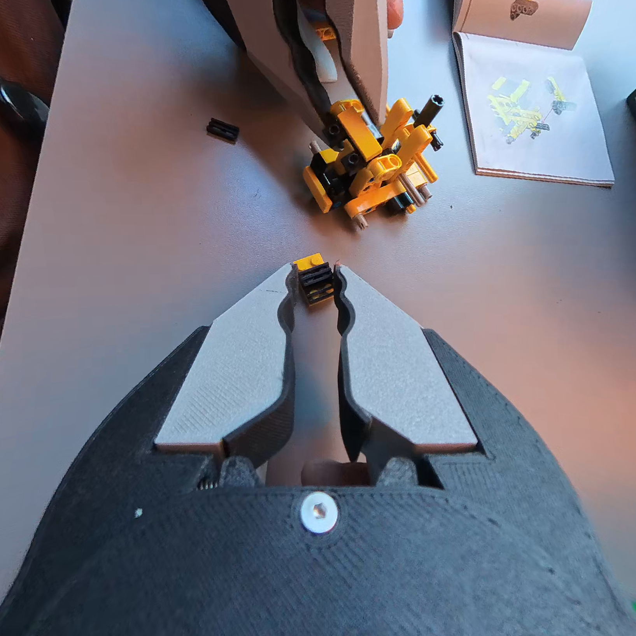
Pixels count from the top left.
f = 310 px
Compute the depth of point [607, 220] in camera coordinates. Answer in inches. 7.9 inches.
Distance of point [92, 329] from the lens (inches)? 5.5 inches.
the depth at point [483, 281] (inches)? 6.9 inches.
Is point [625, 44] more distant from the camera than 20 inches? Reply YES or NO. NO.
When you look at this photo, can you tell me which of the two, point [505, 56] or point [126, 126], is positioned farther away from the camera that took it? Point [505, 56].
